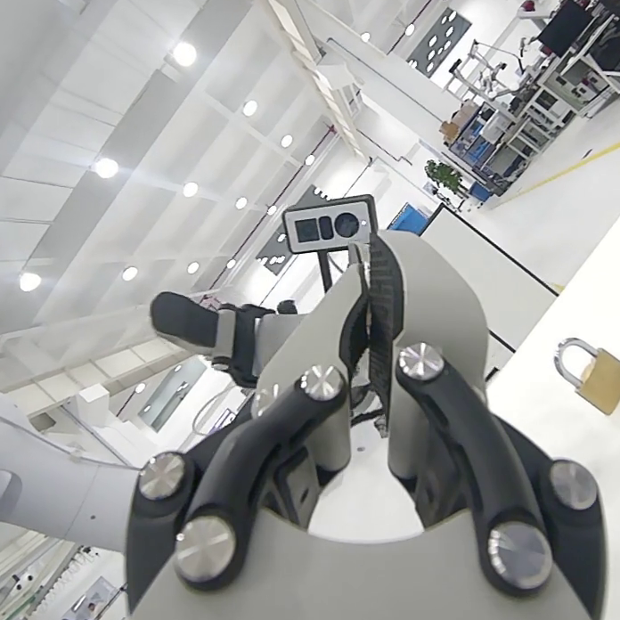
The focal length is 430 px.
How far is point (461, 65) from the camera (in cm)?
649.0
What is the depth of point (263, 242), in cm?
682.0
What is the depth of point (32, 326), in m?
4.54
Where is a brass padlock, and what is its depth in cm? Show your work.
Location: (601, 385)
Endpoints: (576, 391), (605, 350)
Span in the image = √((605 - 576)² + (391 - 350)²) = 50 px
Physical span ≈ 4.3 cm
Depth = focal length · physical span / span in the image = 430 · 4.3 / 50 = 37.0 cm
